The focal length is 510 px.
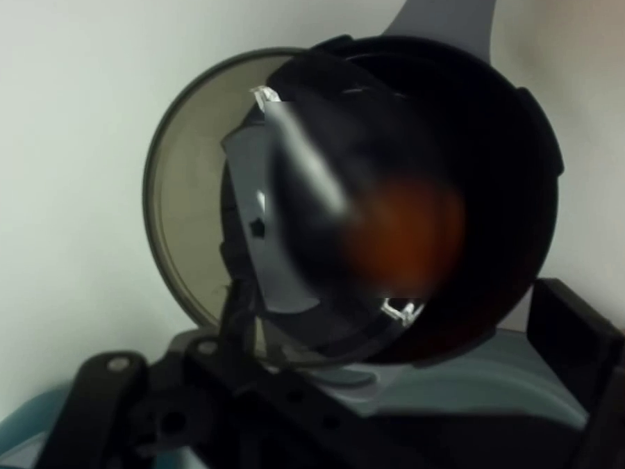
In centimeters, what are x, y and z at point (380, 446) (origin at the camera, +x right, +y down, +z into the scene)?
(1.0, 3.2, 7.7)

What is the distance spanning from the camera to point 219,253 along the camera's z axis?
173mm

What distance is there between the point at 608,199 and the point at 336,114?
6.48 inches

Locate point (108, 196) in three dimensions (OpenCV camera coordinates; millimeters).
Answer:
(-107, -20, 264)

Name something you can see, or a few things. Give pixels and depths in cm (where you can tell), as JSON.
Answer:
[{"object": "lid", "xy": [185, 180], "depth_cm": 17.1}, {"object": "black pot", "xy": [515, 187]}]

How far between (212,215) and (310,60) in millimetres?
60

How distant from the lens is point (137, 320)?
277 mm

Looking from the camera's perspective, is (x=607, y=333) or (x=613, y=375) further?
(x=607, y=333)

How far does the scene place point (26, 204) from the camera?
267 mm

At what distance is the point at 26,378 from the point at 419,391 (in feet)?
0.72

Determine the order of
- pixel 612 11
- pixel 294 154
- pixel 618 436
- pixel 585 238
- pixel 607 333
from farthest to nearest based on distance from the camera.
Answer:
pixel 585 238, pixel 612 11, pixel 294 154, pixel 607 333, pixel 618 436

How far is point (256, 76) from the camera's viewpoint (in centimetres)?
16.3

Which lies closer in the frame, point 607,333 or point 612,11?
point 607,333

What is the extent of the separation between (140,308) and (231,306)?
15.9 cm

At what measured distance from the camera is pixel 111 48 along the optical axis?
249mm

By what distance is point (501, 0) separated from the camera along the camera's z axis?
0.24 meters

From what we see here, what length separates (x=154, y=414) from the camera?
10.9 centimetres

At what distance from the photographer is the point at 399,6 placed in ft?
0.79
